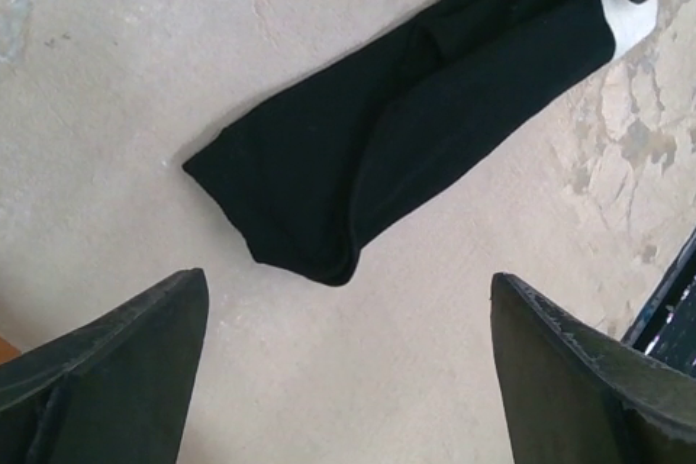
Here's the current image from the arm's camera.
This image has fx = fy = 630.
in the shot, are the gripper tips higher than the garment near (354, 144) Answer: No.
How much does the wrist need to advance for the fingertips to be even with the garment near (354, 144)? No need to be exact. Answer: 5 inches.
